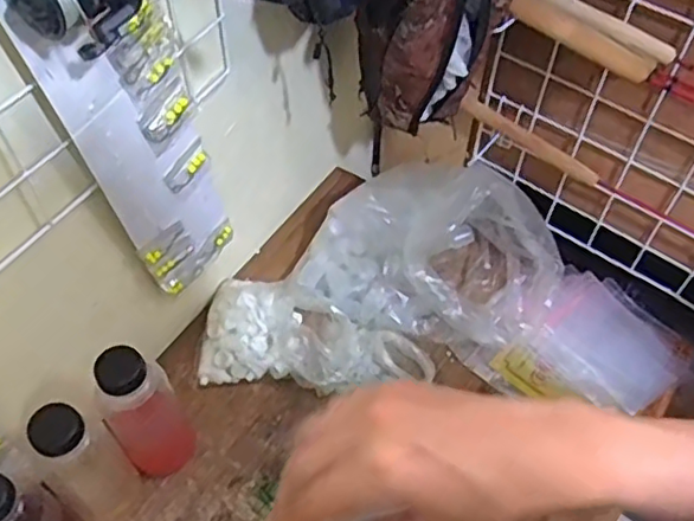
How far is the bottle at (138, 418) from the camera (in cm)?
65.9
